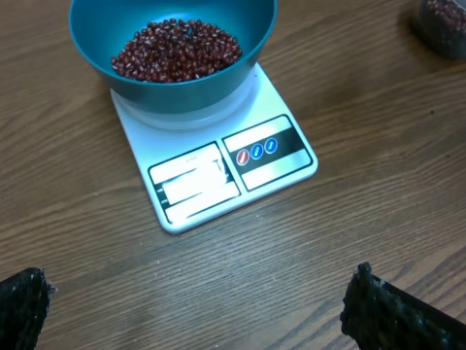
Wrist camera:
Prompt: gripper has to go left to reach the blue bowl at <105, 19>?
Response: yep

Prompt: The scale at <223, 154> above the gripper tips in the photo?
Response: Yep.

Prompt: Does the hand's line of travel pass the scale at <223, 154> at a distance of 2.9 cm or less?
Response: nope

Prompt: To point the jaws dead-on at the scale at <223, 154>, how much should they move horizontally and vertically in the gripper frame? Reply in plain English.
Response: You'd move 1.9 cm right and 3.7 cm down.

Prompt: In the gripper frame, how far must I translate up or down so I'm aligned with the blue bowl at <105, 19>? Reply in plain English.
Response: Offset is 7.4 cm up.

